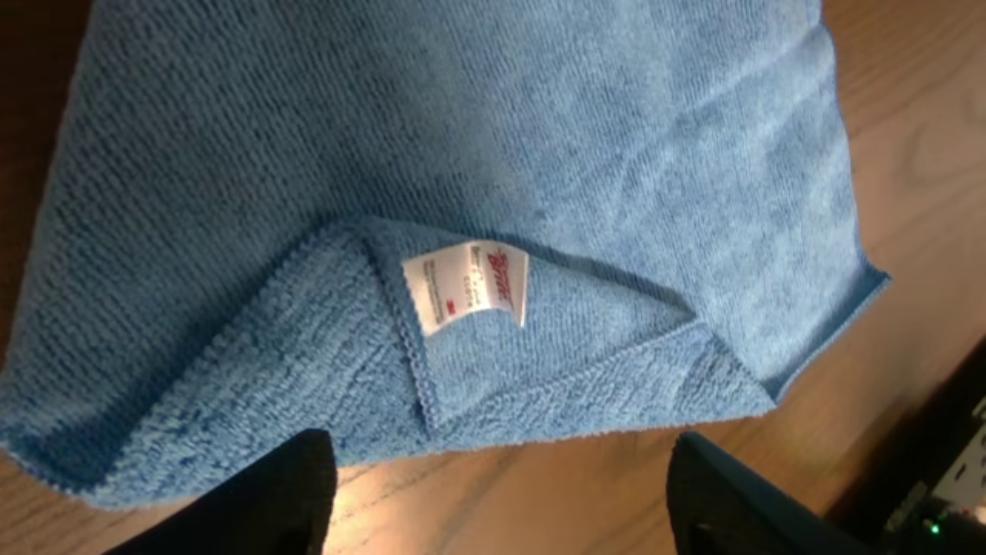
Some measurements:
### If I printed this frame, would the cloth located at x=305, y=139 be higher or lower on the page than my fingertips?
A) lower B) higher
B

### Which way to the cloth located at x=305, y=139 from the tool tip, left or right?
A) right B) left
B

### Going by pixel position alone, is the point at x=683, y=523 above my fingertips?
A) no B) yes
A

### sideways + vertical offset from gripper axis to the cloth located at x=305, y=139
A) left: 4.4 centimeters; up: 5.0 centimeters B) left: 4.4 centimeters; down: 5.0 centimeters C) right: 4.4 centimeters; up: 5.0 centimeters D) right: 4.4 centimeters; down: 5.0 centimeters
A

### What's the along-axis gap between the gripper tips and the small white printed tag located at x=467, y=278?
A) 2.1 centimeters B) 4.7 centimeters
B

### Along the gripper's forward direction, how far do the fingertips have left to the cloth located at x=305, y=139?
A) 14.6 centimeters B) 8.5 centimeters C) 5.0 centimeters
C

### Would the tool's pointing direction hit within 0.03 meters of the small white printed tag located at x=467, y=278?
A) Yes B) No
A

